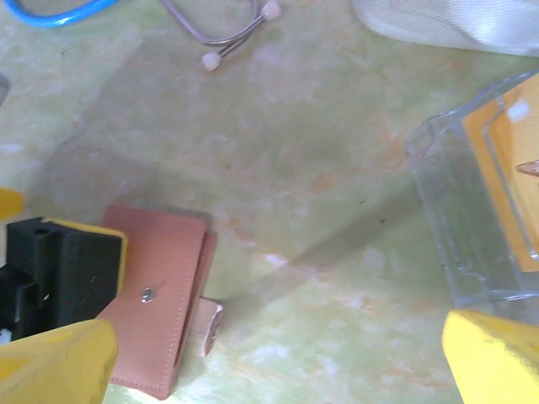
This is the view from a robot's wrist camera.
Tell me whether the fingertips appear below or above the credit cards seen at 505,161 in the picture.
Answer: below
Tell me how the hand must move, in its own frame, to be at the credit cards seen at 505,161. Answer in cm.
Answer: right by 11.5 centimetres, up by 2.3 centimetres, forward by 8.7 centimetres
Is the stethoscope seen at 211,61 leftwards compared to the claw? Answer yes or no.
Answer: yes
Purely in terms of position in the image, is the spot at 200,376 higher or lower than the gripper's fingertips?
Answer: lower
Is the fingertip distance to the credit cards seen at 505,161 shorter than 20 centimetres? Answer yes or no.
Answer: yes
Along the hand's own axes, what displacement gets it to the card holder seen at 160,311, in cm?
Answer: left by 7.0 centimetres, down by 7.3 centimetres, forward by 8.5 centimetres
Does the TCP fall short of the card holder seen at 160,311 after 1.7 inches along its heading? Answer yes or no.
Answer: yes
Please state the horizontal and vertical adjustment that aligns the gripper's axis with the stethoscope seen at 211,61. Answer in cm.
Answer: left by 4.5 centimetres, up by 6.6 centimetres
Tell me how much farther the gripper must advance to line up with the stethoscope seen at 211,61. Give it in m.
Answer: ~0.188 metres
